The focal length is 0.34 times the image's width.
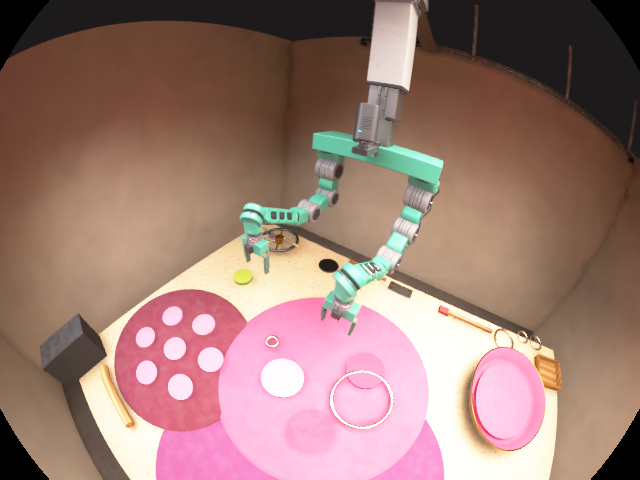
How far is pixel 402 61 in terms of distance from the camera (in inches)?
23.07

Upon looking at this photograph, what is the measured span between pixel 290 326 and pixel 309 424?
0.48m

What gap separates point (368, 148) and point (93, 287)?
2196 mm

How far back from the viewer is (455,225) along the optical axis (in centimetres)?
190.8

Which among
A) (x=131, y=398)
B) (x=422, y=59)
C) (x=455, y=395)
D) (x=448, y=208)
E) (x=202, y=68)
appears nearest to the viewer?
(x=131, y=398)

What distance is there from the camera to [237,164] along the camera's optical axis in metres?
2.08

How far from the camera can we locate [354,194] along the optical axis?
2.41 meters

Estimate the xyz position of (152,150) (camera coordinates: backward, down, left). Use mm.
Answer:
(-1238, -694, 1299)

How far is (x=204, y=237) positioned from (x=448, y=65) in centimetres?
288.7

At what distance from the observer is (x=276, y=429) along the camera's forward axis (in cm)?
59.3

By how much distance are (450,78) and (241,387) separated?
2539 mm

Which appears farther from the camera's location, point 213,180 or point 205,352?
point 213,180

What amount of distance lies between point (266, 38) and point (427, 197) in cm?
225.1

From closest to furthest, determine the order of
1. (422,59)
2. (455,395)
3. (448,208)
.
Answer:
1. (455,395)
2. (422,59)
3. (448,208)

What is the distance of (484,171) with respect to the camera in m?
1.51

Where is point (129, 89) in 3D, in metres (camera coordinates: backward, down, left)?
(-0.831, -1.048, 1.327)

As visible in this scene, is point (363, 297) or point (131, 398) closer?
point (131, 398)

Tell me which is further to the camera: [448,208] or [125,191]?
[448,208]

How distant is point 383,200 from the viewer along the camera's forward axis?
2.25 m

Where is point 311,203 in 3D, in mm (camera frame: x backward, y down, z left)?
(-1056, -179, 42)

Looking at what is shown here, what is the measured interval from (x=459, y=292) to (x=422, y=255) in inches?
27.05

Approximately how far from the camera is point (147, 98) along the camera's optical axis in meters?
0.99

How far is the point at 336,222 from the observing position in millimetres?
2733
